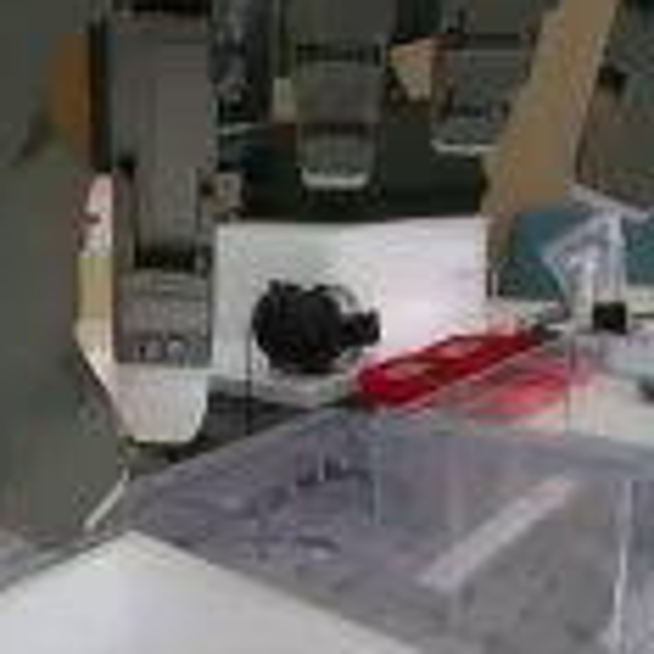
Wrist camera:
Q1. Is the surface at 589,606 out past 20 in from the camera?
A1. No.

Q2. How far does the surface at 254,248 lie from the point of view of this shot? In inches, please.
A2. Approx. 52.3 in.

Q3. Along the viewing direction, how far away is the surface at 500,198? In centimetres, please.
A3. Approx. 314.1 cm.

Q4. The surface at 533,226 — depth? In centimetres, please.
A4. Approx. 276.5 cm.

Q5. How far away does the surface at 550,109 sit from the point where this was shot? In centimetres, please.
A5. Approx. 299.7 cm.

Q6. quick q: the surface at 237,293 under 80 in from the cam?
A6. Yes.

